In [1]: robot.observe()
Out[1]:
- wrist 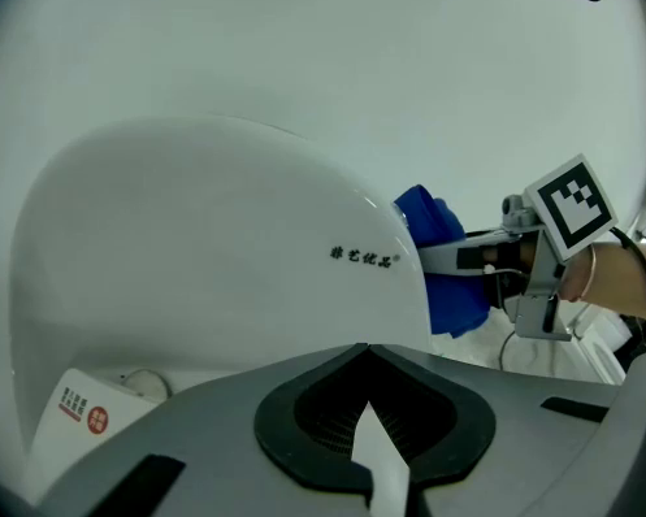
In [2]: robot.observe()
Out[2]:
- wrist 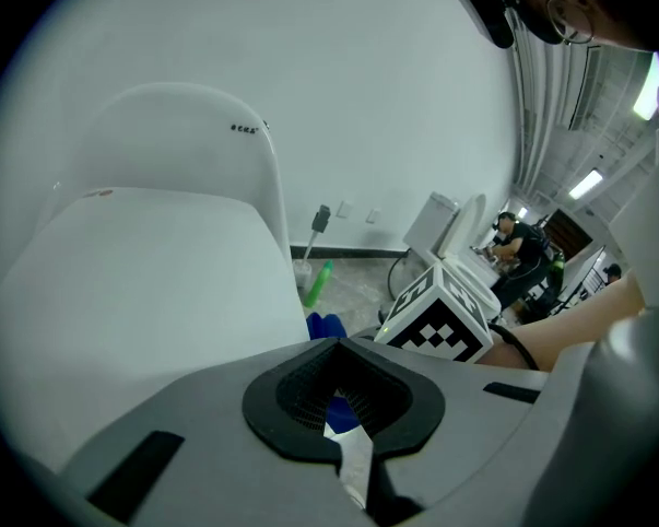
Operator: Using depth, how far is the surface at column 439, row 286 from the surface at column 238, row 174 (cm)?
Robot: My estimate is 33.4cm.
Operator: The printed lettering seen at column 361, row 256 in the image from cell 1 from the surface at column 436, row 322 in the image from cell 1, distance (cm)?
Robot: Approximately 12.1cm.
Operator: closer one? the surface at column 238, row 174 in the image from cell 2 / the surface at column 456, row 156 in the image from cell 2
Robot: That would be the surface at column 238, row 174 in the image from cell 2.
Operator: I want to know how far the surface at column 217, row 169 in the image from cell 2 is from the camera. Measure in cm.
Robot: 23.7cm, roughly.
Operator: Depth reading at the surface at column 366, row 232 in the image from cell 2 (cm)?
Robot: Close to 111.5cm.
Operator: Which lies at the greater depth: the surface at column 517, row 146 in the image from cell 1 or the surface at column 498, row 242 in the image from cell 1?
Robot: Looks like the surface at column 517, row 146 in the image from cell 1.
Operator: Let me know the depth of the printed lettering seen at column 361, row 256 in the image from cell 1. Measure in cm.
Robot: I'd say 13.6cm.
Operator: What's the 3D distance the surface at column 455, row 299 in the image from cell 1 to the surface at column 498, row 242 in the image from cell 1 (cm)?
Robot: About 7.2cm, straight-line.
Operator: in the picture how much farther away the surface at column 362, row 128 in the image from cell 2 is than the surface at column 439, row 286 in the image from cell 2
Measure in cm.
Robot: Something like 52.9cm.
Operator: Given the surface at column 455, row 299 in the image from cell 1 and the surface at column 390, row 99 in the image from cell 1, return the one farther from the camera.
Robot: The more distant is the surface at column 390, row 99 in the image from cell 1.
